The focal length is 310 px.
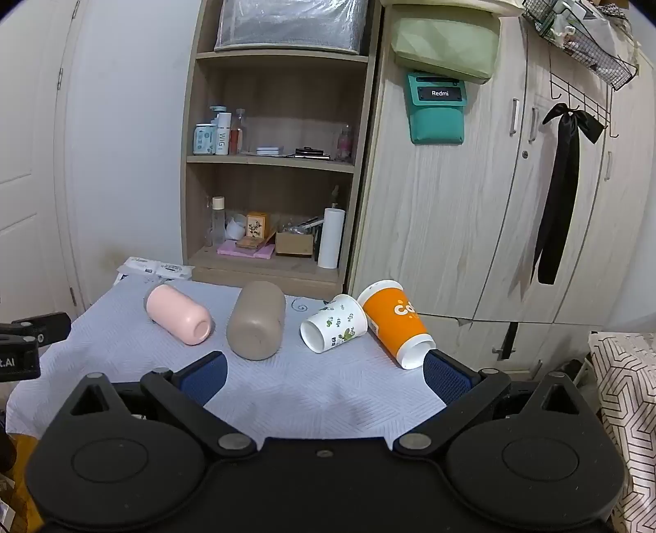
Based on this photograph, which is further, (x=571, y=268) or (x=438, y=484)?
(x=571, y=268)

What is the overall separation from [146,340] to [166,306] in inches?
2.46

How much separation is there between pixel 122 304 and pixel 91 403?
1.598 ft

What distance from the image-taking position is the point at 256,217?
3.188 feet

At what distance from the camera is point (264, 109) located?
890 mm

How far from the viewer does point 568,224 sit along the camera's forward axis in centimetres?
56.7

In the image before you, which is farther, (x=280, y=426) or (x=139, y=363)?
(x=139, y=363)

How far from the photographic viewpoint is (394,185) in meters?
0.678

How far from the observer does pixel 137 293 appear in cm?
49.2

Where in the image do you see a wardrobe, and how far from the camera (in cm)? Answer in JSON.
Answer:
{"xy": [512, 184], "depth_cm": 65.4}

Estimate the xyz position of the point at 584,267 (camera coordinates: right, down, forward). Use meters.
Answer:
(0.885, -0.055, 0.763)

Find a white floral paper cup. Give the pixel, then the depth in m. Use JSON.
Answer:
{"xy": [334, 323], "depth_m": 0.417}

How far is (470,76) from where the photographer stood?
1.563 ft

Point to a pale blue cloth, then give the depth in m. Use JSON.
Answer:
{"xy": [311, 393], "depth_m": 0.356}

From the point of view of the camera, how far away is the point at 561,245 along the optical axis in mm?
592

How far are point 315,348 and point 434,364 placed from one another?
329 mm

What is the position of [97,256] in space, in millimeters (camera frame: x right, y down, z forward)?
(-1132, -132, 1190)

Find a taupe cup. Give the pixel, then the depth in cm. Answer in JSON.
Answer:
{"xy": [256, 322], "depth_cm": 36.9}

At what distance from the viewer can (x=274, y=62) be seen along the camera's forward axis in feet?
2.163

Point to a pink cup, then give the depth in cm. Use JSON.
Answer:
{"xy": [178, 313], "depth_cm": 38.4}

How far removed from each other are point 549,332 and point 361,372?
0.899 m

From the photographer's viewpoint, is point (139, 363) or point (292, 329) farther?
point (292, 329)

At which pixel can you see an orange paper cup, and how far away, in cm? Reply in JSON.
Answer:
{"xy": [395, 323], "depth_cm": 42.7}
